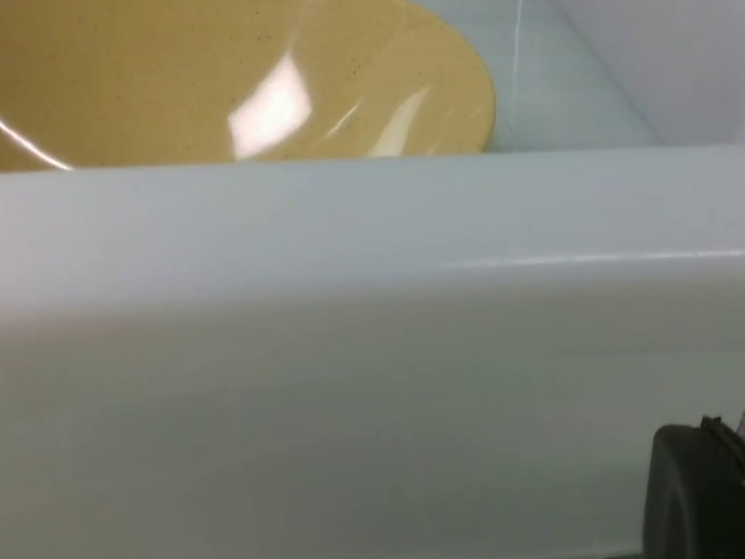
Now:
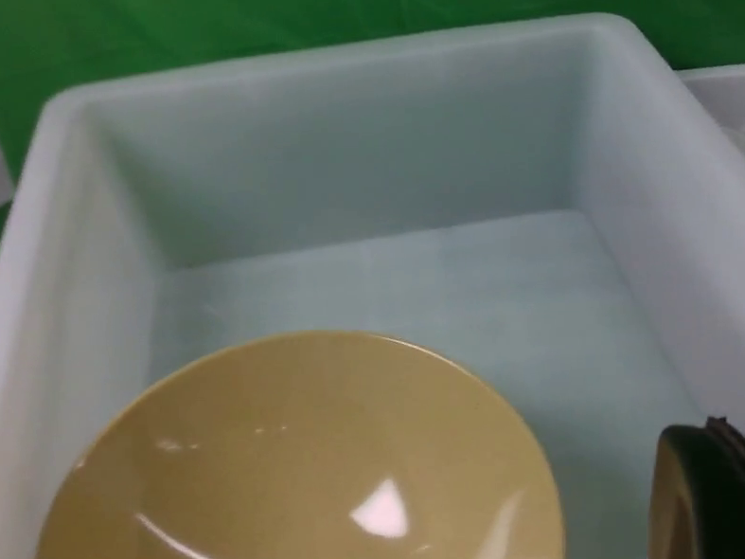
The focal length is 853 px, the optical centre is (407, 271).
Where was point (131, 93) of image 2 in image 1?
out of view
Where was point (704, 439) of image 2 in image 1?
on the gripper
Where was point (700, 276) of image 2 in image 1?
out of view
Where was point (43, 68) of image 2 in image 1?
out of view
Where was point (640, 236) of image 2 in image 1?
out of view
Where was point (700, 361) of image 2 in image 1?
[656, 56]
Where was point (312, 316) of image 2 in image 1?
hidden
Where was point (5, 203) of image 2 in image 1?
out of view
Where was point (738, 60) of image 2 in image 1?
out of view
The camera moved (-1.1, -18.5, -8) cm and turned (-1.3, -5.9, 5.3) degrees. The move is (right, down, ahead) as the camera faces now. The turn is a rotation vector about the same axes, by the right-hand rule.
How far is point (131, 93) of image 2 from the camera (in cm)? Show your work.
In image 1: out of view, so can't triangulate
Estimated depth: about 57.0 cm
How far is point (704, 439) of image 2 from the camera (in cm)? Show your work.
In image 1: it moves with the camera, so can't triangulate
Estimated depth: about 11.0 cm
